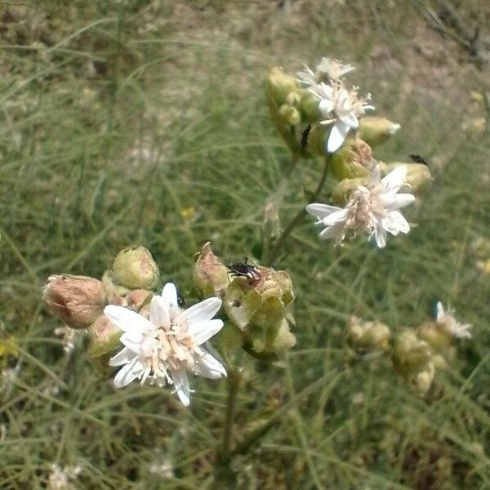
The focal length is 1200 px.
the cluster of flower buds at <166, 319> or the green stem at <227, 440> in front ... the cluster of flower buds
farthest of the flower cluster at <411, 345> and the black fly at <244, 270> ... the flower cluster
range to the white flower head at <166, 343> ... 22.6 centimeters
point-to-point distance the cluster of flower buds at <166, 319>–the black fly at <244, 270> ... 1.7 centimeters
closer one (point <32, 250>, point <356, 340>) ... point <356, 340>
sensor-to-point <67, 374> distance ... 34.5 centimeters
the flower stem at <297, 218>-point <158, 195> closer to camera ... the flower stem at <297, 218>
